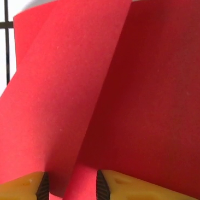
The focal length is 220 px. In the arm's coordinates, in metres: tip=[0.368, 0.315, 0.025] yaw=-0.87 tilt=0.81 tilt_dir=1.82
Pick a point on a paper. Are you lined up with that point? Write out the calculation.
Paper: at (156, 89)
Where the gripper would land if lowered straight down: (72, 182)
Offset right in the picture ~ 0.031 m
Offset up in the picture ~ 0.041 m
Picture right, in the arm's axes = (cos(yaw), sin(yaw)) = (cos(-0.87), sin(-0.87)) = (0.645, -0.764)
Picture up, in the arm's axes = (-sin(yaw), cos(yaw)) = (0.764, 0.645)
Move = offset right * picture right + offset up * picture up = 0.031 * (0.645, -0.764) + 0.041 * (0.764, 0.645) = (0.051, 0.003) m
New position = tip + move = (0.368, 0.315) + (0.051, 0.003) = (0.419, 0.318) m
Length of the move = sqrt(0.051**2 + 0.003**2) = 0.051 m
Lined up (within 0.02 m)? 0.051 >= 0.02, so no
